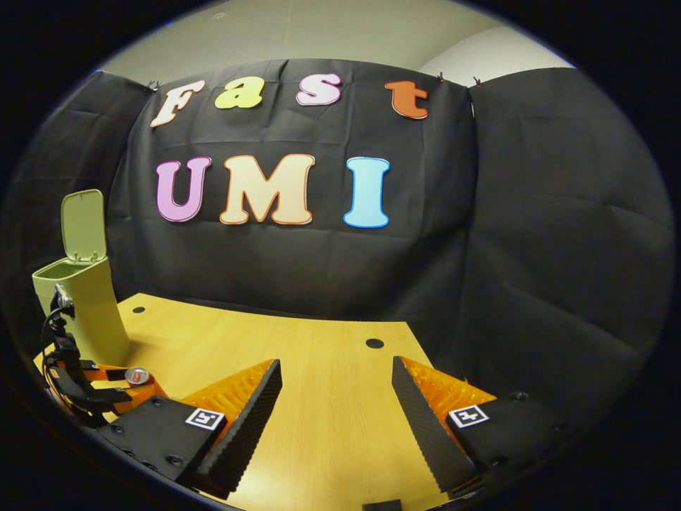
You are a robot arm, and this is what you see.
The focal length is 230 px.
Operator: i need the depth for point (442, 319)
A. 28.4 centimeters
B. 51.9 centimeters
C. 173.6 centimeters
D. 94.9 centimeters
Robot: D. 94.9 centimeters
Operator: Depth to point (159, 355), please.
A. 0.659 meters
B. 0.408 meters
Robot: B. 0.408 meters
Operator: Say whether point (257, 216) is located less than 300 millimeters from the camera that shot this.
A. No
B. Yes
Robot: A. No
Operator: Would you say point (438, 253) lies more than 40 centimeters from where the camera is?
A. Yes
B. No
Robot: A. Yes
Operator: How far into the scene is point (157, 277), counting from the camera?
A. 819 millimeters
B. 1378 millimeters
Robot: A. 819 millimeters
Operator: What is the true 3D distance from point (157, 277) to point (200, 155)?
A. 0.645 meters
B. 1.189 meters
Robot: A. 0.645 meters
